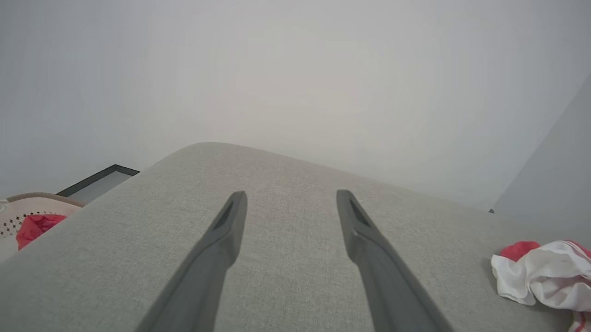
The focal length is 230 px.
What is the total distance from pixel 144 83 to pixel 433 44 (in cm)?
79.9

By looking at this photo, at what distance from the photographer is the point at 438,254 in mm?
264

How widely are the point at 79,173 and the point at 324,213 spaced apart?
0.848 m

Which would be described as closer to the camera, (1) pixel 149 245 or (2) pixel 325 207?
(1) pixel 149 245

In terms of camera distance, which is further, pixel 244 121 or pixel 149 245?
pixel 244 121

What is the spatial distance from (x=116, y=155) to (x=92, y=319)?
2.716 ft

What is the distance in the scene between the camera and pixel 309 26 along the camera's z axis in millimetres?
525

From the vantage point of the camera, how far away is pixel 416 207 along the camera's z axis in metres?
0.338

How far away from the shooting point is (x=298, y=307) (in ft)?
0.667

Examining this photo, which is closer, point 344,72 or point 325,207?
point 325,207

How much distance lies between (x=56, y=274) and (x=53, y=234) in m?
0.065

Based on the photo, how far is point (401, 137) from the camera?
0.631 m

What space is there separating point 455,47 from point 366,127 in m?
0.272

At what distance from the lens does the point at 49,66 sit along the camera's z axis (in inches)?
21.91

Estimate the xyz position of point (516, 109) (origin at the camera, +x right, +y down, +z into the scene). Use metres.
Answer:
(0.573, -0.130, 0.555)

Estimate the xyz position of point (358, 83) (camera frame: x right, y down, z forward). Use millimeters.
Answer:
(168, -197, 585)

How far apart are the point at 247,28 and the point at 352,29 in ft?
0.836

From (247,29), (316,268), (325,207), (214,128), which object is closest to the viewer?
(316,268)

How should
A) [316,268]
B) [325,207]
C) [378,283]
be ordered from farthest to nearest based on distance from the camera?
[325,207] > [316,268] > [378,283]

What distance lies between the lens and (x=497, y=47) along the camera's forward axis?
0.493m

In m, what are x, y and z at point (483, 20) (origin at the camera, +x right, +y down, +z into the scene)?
(0.414, -0.305, 0.471)

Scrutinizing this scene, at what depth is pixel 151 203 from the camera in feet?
0.992

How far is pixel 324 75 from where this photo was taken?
590 mm
